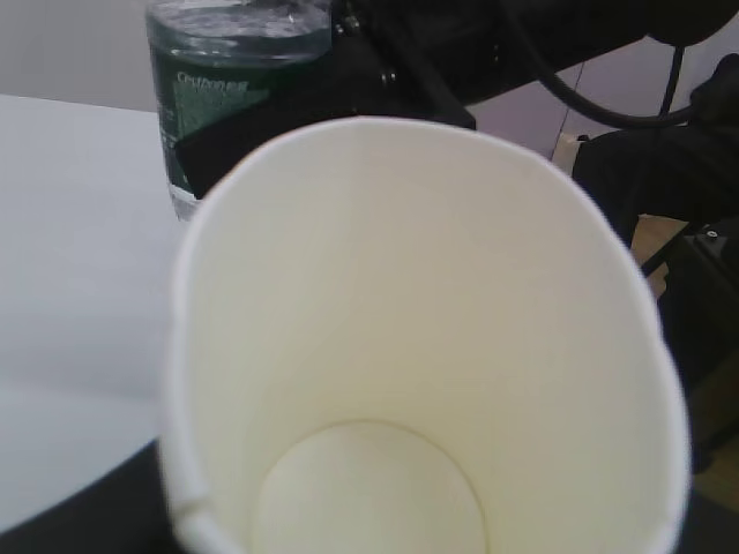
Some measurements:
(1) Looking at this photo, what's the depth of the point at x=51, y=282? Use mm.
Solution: 327 millimeters.
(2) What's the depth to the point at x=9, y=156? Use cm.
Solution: 44.1 centimeters.
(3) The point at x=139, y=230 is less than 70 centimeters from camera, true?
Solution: Yes.
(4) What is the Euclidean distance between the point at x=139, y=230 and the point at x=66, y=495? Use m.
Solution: 0.196 meters.
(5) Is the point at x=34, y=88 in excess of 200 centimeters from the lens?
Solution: No.
